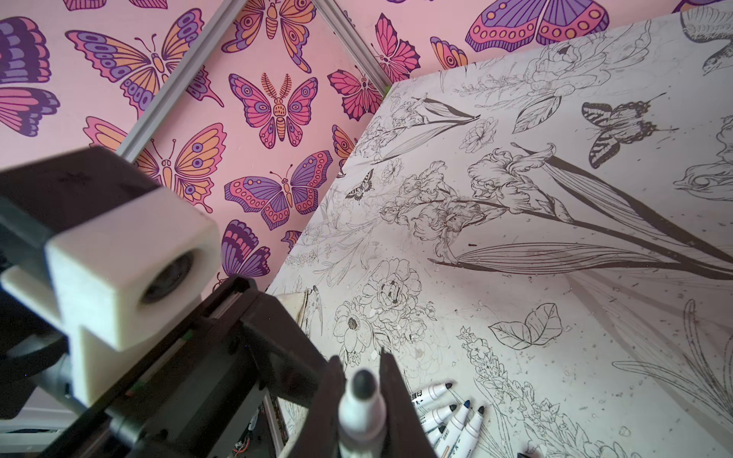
**What's the straight-line gap from fingertip to the white pen (centimeters)?**
3.5 cm

